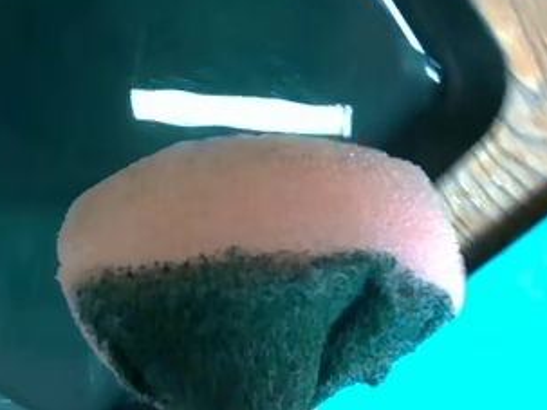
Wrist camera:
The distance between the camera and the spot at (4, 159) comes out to 21.8 cm.
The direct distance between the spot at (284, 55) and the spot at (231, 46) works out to 2.2 cm.
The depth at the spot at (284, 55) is 24.1 cm.
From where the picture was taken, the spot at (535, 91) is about 29.0 cm away.
